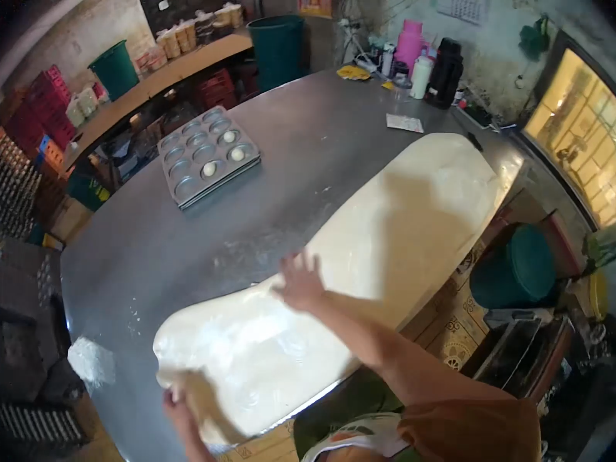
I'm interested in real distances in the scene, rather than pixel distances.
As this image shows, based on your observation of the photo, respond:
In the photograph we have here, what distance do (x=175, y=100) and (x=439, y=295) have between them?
10.340 ft

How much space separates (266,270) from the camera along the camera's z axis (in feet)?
2.17

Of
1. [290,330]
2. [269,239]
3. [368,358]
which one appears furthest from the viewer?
[269,239]

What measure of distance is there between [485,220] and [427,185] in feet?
0.90

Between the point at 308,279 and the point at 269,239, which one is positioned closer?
the point at 308,279

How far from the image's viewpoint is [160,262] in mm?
663

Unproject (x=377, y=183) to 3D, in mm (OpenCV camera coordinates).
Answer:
(226, -156, 739)

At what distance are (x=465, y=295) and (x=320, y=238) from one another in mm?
1281

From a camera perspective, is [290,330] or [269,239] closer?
[290,330]

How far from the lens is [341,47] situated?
1255 mm

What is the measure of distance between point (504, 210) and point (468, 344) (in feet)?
3.19

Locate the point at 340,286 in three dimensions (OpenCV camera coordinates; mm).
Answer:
(84, 143, 602)

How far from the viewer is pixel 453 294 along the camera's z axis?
1.32 meters

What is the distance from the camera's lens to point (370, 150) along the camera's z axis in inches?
44.82

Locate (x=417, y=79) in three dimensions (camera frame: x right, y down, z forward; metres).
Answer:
(0.513, -0.721, 0.864)

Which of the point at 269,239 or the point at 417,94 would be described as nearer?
the point at 269,239

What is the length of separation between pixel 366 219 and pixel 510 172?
883mm

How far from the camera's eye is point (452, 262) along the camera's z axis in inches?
25.35

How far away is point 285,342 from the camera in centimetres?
55.7

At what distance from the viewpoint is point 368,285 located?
1.964 ft

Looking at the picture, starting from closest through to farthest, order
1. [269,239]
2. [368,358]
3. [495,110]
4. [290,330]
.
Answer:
[368,358] < [290,330] < [269,239] < [495,110]

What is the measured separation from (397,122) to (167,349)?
1.20 metres

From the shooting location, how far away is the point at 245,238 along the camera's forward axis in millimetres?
714
